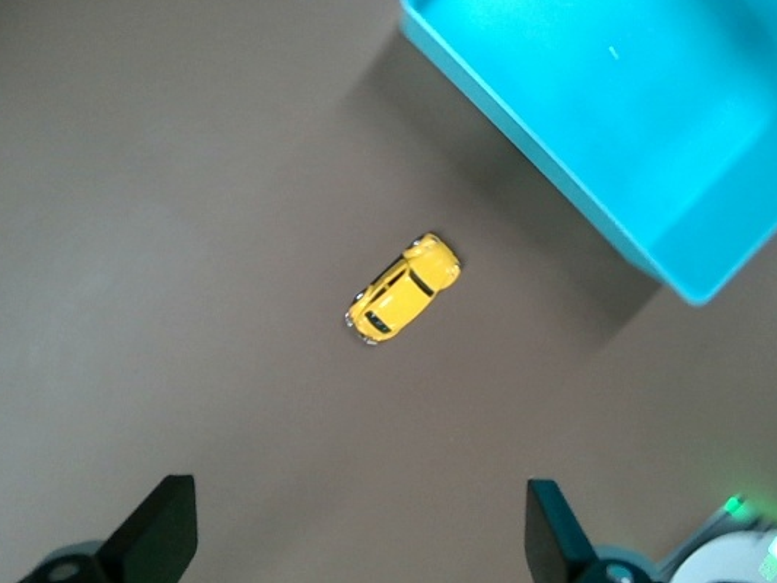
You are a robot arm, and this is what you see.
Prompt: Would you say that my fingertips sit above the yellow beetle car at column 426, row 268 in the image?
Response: no

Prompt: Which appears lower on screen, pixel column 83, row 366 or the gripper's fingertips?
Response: the gripper's fingertips

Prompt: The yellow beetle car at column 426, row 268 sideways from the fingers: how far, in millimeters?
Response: 33 mm to the right

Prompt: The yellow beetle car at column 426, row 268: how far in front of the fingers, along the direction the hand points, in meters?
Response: 0.315 m

